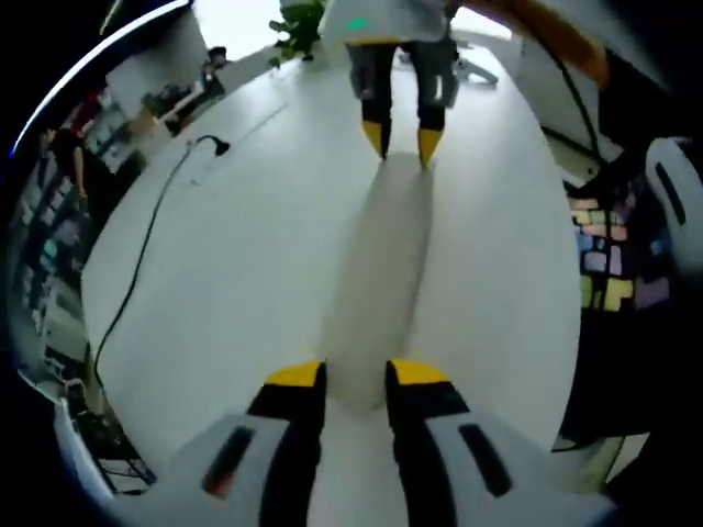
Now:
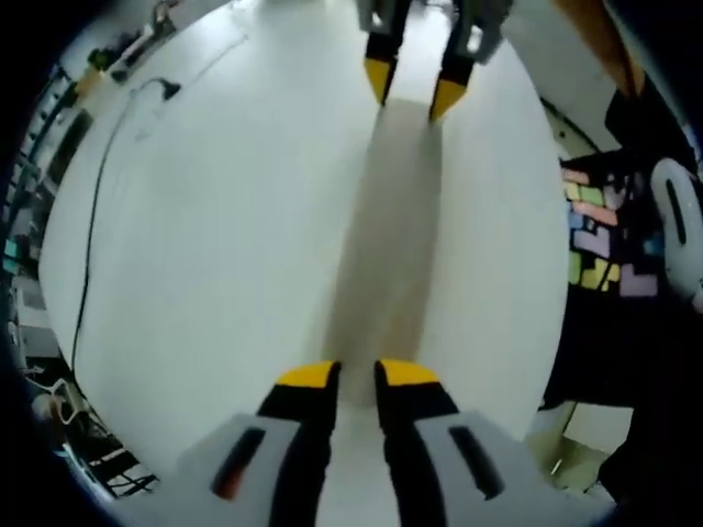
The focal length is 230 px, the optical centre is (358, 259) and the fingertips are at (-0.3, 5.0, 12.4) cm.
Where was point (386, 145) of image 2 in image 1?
[384, 191]
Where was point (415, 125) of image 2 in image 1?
[411, 172]
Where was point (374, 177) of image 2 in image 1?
[372, 215]
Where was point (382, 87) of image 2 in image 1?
[379, 143]
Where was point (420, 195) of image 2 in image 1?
[410, 226]
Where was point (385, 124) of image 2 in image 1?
[385, 174]
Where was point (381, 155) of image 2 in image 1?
[380, 199]
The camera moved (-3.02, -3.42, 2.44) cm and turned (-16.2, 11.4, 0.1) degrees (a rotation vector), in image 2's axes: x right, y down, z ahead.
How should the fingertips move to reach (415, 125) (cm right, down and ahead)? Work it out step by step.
Match in image 1: (411, 172)
Lens distortion: too large to triangulate
Depth ~ 15.8 cm
Right of the camera ~ 4.6 cm
Down from the camera ~ -10.8 cm
From the fingertips = (right, down, depth) - fingertips = (4.6, -10.8, 15.8) - (-0.3, 5.0, 12.4) = (4.9, -15.8, 3.4) cm
Is that point where the fingertips would close? no
